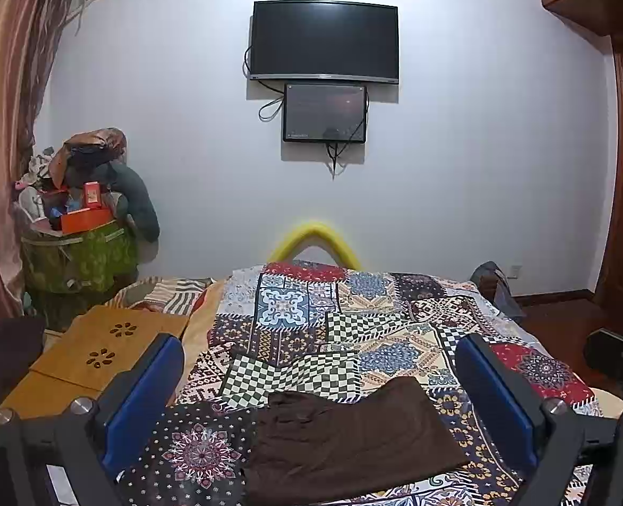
Query: Depth of the spot at (309, 70) from the viewer in m? A rough figure will do. Digits only.
Result: 1.4
Query: Is the spot at (350, 42) at less than 0.6 meters from the camera? (Y/N)
Result: N.
Query: depth from camera for the spot at (112, 234)
Answer in m. A rough figure will do. Digits only.
Result: 1.4
Query: Distance between the spot at (350, 42) and the spot at (276, 56) please
Answer in m. A rough figure will do. Digits only.
Result: 0.4
Query: From the camera, how far is the spot at (195, 122) in m? A rough figure will do. Digits only.
Result: 1.5
